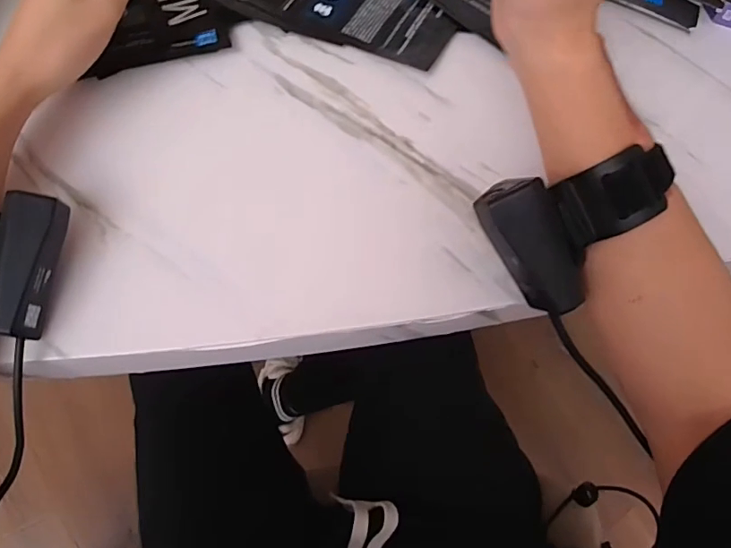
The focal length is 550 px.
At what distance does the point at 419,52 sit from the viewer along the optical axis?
0.352 m

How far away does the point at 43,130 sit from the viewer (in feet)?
0.974

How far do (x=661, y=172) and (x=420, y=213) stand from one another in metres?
0.132

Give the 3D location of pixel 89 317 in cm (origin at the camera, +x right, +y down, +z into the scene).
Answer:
(-14.3, 2.5, 26.0)

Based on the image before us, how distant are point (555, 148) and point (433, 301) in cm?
10.0

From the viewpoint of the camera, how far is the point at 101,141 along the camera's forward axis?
0.303m

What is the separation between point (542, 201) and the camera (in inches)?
9.85

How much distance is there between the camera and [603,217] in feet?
0.810

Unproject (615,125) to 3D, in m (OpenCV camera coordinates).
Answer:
(0.118, -0.070, 0.237)

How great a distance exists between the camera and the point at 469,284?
0.965 feet

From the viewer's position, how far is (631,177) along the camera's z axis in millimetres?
235

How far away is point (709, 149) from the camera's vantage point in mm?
357

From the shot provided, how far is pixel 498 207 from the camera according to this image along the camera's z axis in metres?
0.250

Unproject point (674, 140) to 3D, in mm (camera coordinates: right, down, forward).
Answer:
(231, -98, 359)
